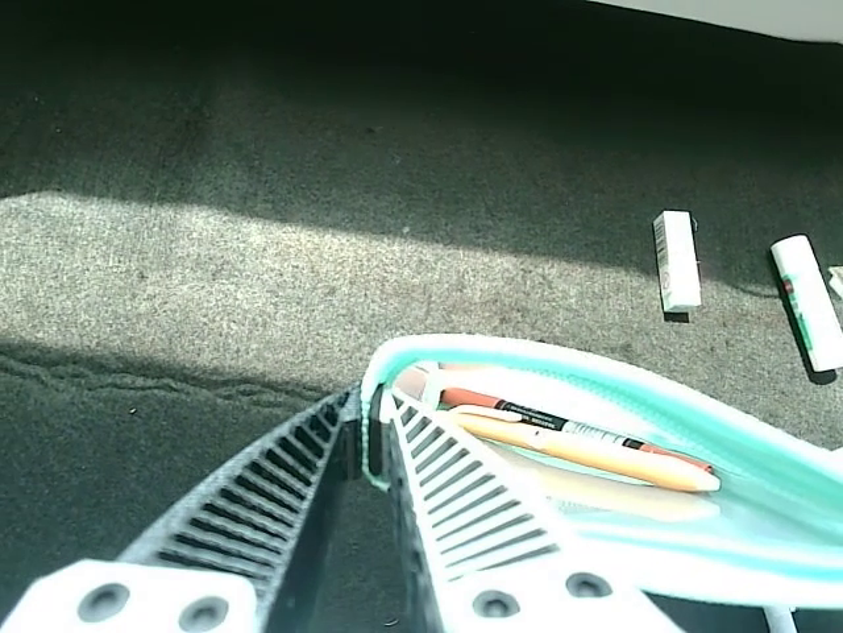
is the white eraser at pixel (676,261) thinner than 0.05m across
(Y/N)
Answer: Y
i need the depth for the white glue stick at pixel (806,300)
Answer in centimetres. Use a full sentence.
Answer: Relative to the camera, the white glue stick at pixel (806,300) sits at a depth of 33.6cm.
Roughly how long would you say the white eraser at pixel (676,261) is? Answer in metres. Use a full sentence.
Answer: The span of the white eraser at pixel (676,261) along its longest direction is 0.062m.
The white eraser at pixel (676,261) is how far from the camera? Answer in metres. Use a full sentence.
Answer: Seen from the camera, the white eraser at pixel (676,261) lies at a depth of 0.336m.
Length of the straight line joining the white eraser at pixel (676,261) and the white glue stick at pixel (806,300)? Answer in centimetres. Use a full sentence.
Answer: The segment joining the white eraser at pixel (676,261) and the white glue stick at pixel (806,300) has a length of 7.6cm.
